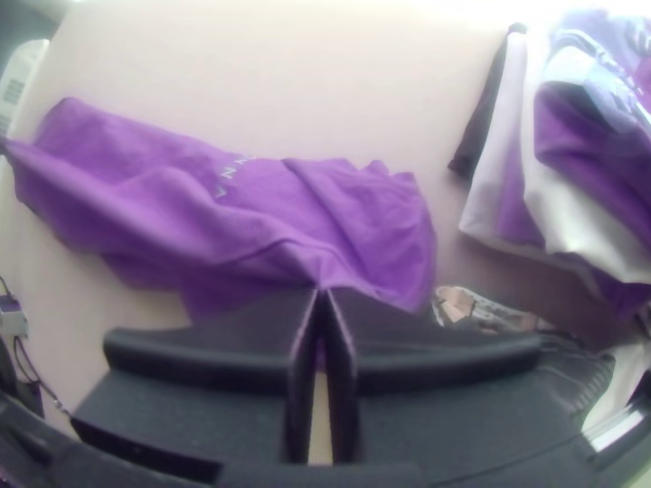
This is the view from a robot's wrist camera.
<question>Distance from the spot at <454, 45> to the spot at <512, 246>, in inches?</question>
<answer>7.5</answer>
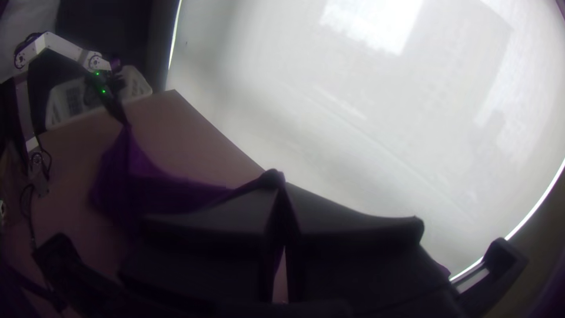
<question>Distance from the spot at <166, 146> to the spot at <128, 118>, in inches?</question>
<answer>8.9</answer>
